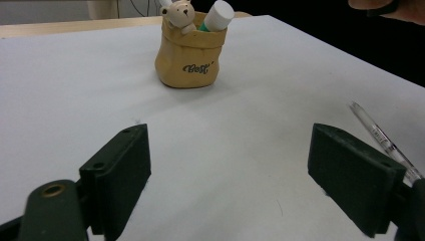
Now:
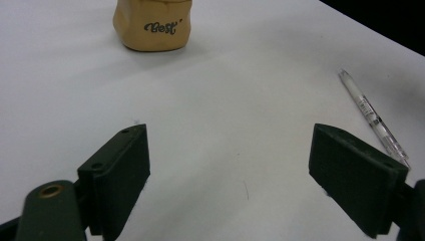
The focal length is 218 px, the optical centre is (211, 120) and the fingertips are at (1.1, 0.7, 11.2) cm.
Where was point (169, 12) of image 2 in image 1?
[204, 56]
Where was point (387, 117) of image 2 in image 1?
[401, 145]
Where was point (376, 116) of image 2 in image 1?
[390, 143]
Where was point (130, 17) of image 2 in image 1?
[172, 60]
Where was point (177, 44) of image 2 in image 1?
[208, 82]
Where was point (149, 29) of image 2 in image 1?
[187, 70]
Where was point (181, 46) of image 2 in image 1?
[211, 83]
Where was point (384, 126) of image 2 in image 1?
[399, 151]
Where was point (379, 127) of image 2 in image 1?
[395, 153]
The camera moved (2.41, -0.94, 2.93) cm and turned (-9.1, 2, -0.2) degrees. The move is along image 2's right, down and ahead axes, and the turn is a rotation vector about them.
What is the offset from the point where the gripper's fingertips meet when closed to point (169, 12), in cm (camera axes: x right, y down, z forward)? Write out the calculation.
Match in image 1: (204, 56)
Lens distortion: small
Corrected for the turn = (204, 56) rotated by (9.1, -2, 0.2) degrees = (196, 16)
Shift in x = 196 - 169 = 27 px
Pixels from centre = 196 - 211 = -15 px
Depth = (focal length · move right - pixels from centre · move ahead) / shift = (218 · 2.41 - (-15) · 2.93) / 27 = (525.38 - (-43.95)) / 27 = 569.33 / 27 = 21.1 cm
Right of the camera = (x - centre x) · depth / focal length = (169 - 211) · 21.1 / 218 = -4.1 cm
Down from the camera = (y - centre y) · depth / focal length = (12 - 120) · 21.1 / 218 = -10.5 cm
Offset = (right, down, depth) - fingertips = (-4.1, -10.5, 21.1) - (1.1, 0.7, 11.2) = (-5.2, -11.2, 9.9) cm
Between the fingers? no
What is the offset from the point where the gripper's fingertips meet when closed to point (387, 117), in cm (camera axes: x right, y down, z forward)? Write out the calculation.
Match in image 1: (401, 145)
Lens distortion: small
Corrected for the turn = (401, 145) rotated by (9.1, -2, 0.2) degrees = (387, 111)
Shift in y = 111 - 117 = -6 px, too small to triangulate
Estimated depth ≈ 26.2 cm
Right of the camera ≈ 21.5 cm
Down from the camera ≈ -0.3 cm
Offset = (right, down, depth) - fingertips = (21.5, -0.3, 26.2) - (1.1, 0.7, 11.2) = (20.4, -1.0, 15.0) cm
Between the fingers? no
